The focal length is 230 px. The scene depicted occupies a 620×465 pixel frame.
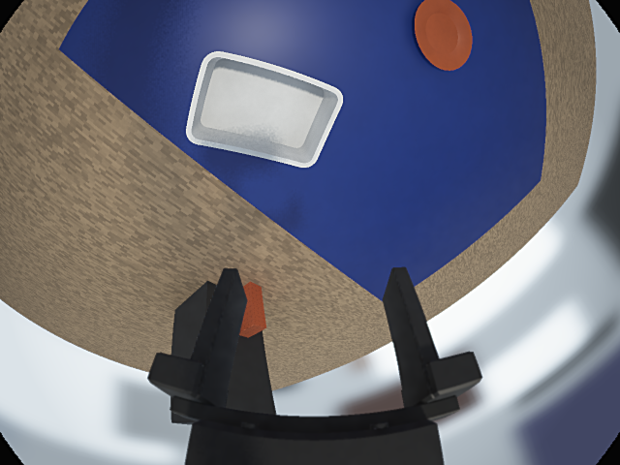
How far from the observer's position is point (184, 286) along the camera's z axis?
1578mm

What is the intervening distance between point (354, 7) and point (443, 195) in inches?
20.34

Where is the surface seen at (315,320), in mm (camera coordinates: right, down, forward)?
(59, 965, 2399)

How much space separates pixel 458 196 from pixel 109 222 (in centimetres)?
176.6

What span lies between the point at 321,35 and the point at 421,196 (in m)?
0.449

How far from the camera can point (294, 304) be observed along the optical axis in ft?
6.795

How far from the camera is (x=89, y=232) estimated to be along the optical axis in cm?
103.6

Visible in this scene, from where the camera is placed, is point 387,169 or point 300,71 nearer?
point 300,71

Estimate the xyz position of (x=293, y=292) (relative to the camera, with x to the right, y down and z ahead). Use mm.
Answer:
(-146, 513, 1925)

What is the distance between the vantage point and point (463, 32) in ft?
0.852

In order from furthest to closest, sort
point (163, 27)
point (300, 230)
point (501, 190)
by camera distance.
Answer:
point (501, 190)
point (300, 230)
point (163, 27)

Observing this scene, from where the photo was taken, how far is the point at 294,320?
2.288 metres

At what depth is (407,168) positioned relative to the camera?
0.479 metres

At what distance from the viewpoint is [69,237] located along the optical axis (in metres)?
0.994

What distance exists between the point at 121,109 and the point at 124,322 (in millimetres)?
2148

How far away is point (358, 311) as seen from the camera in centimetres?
251.7

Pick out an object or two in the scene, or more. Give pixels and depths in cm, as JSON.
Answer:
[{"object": "bin", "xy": [261, 109], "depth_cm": 33.2}, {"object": "plate", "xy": [443, 34], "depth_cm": 27.1}]

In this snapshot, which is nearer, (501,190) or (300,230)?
(300,230)
